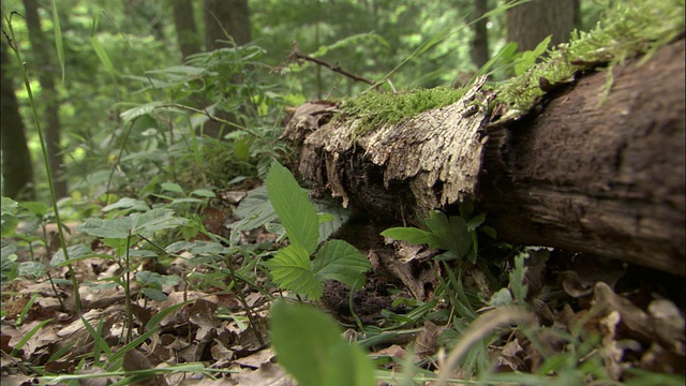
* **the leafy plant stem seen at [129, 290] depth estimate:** 0.68 m
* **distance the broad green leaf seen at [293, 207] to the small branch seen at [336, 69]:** 0.59 m
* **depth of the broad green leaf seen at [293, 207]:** 0.57 m
